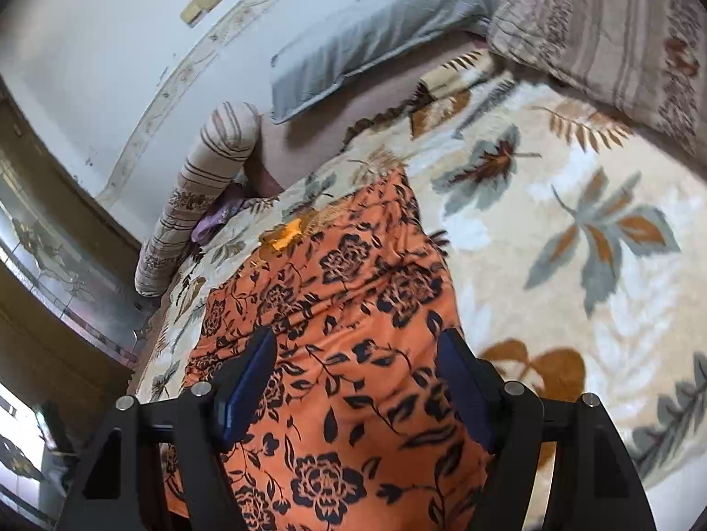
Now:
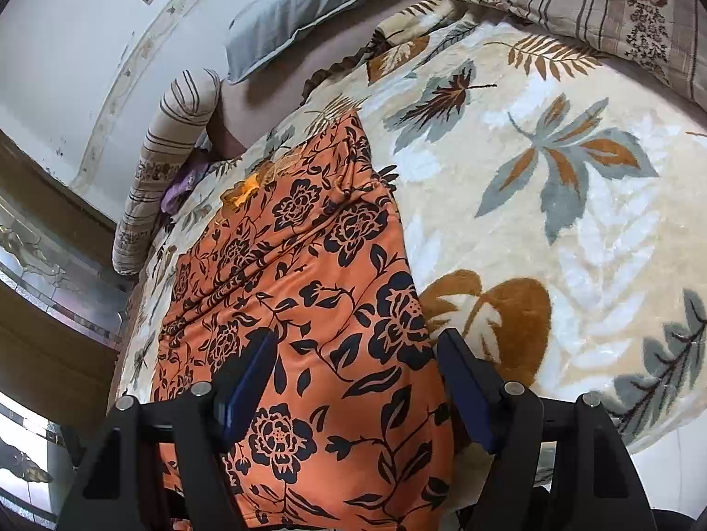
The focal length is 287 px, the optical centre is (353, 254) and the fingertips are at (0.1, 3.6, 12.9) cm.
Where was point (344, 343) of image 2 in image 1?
[401, 402]
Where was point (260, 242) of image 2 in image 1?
[307, 293]
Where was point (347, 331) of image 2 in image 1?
[404, 391]
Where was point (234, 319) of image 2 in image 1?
[278, 366]
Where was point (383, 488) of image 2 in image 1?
[431, 528]
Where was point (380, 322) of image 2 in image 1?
[437, 385]
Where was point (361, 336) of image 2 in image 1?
[418, 396]
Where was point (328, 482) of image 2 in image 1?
[375, 524]
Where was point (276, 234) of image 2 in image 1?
[325, 288]
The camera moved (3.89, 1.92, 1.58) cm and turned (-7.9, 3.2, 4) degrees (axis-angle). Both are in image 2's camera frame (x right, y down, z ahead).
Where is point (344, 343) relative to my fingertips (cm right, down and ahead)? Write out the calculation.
Match in image 1: (401, 402)
Lens distortion: too large to triangulate
Estimated depth ≈ 19.8 cm
Right of the camera ≈ -0.6 cm
Down from the camera ≈ 6.4 cm
From the fingertips = (right, down, depth) - fingertips = (-0.6, 6.4, 19.8) - (0.1, 3.6, 12.9) = (-0.7, 2.8, 6.9) cm
Between the fingers? no
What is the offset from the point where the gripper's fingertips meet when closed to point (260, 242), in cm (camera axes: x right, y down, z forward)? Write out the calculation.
Match in image 1: (307, 293)
Lens distortion: too large to triangulate
Estimated depth ≈ 33.3 cm
Right of the camera ≈ -11.3 cm
Down from the camera ≈ -1.4 cm
From the fingertips = (right, down, depth) - fingertips = (-11.3, -1.4, 33.3) - (0.1, 3.6, 12.9) = (-11.4, -5.0, 20.4) cm
Between the fingers? no
